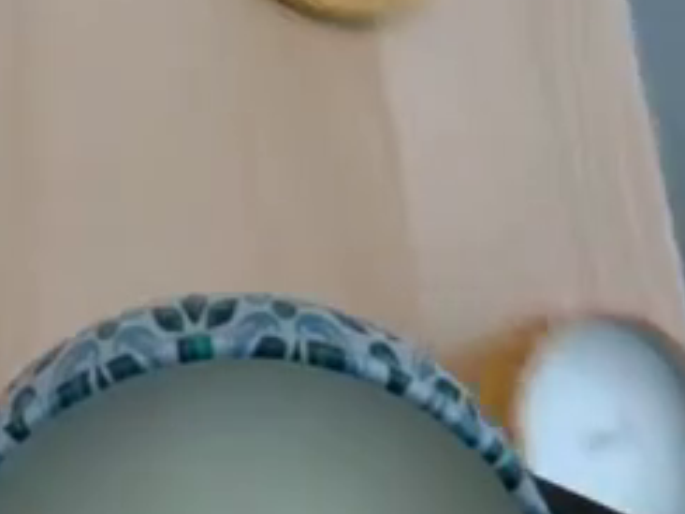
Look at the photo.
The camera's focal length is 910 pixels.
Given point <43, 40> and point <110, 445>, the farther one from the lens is point <43, 40>.
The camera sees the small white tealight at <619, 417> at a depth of 213 mm.
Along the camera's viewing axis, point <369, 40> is 259 mm out.
